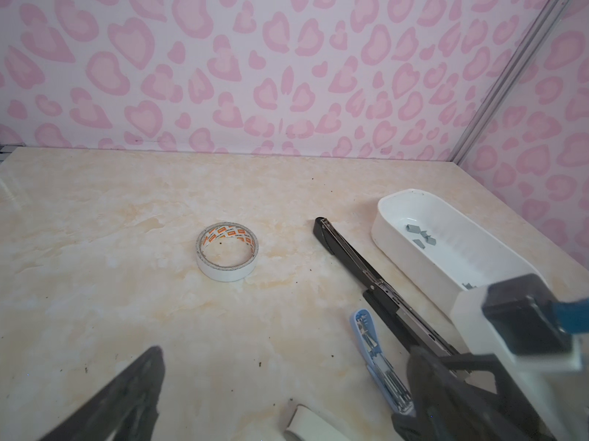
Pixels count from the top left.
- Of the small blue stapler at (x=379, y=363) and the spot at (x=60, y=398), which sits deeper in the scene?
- The small blue stapler at (x=379, y=363)
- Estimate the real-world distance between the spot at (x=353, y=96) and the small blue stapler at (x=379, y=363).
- Around 55.4 centimetres
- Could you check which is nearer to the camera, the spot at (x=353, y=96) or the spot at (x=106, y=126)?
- The spot at (x=106, y=126)
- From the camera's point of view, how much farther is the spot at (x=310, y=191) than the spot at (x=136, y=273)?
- Around 21.7 centimetres
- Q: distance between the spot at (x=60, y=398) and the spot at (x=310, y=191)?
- Around 46.3 centimetres
